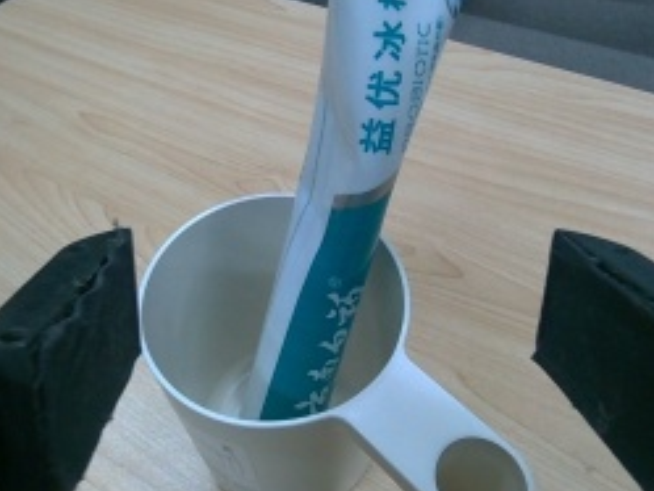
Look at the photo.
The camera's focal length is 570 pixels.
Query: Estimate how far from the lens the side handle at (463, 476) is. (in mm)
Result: about 139 mm
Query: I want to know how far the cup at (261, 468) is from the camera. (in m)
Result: about 0.159 m
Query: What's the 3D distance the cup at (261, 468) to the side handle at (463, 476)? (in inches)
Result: about 2.2 in
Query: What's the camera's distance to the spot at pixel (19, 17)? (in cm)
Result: about 42.8 cm
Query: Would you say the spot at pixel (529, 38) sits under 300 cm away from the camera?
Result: yes
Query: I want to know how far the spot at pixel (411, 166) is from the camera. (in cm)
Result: about 32.6 cm
